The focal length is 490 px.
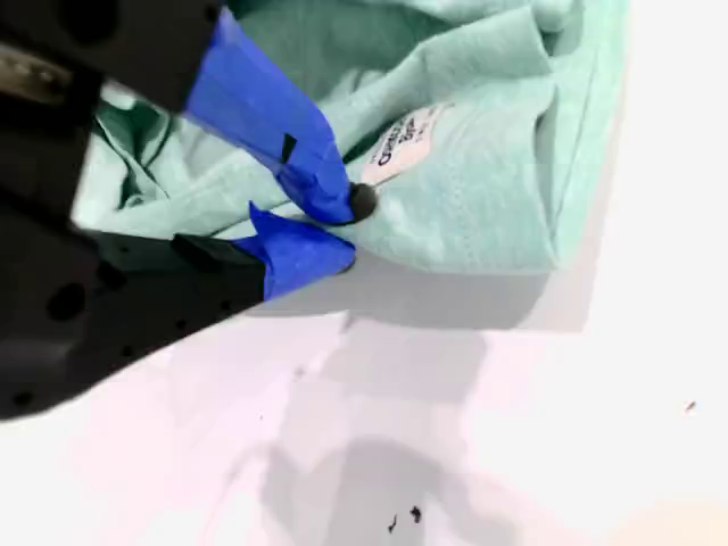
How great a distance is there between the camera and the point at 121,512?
0.166 metres

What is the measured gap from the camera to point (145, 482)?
16.6cm

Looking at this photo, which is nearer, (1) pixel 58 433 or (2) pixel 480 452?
(2) pixel 480 452

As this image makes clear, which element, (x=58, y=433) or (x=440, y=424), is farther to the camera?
(x=58, y=433)

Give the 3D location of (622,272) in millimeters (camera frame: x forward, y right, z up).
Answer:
(119, 56, -2)

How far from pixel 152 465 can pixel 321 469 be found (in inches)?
2.68

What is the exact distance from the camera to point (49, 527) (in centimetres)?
18.1

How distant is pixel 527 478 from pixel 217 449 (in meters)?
0.097

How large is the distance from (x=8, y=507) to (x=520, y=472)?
7.94 inches

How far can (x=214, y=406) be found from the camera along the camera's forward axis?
0.538 ft

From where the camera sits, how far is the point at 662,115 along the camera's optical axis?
0.128 m

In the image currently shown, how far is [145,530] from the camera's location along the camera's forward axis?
158 millimetres

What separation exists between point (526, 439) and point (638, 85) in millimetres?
105

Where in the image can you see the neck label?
(408, 139)

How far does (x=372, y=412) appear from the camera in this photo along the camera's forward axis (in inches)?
5.37

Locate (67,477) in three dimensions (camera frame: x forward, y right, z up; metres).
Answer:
(0.186, -0.119, -0.087)

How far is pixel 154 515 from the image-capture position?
0.159 meters
